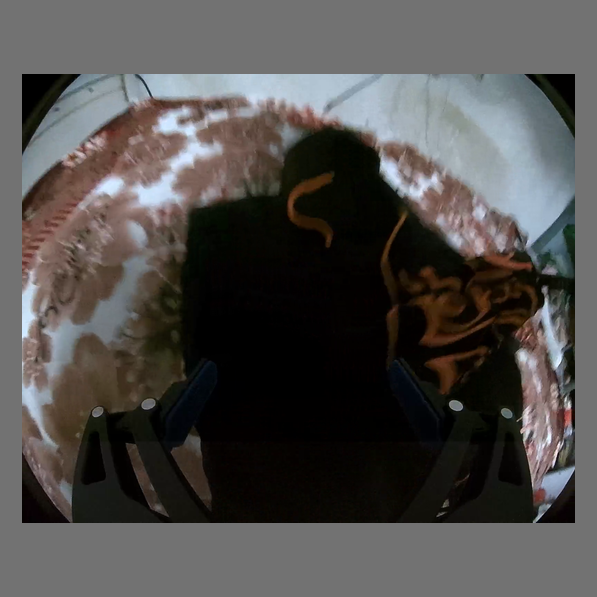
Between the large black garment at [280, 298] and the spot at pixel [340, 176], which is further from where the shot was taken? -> The spot at pixel [340, 176].
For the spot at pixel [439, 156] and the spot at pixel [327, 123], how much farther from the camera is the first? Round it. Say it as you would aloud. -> Eight centimetres.
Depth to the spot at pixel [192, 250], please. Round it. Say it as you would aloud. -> Eighteen centimetres.
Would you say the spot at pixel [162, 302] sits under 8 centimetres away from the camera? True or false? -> False.
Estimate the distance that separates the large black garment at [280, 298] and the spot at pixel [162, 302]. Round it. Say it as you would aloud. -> Twelve centimetres.
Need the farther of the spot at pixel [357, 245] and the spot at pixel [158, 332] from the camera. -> The spot at pixel [357, 245].
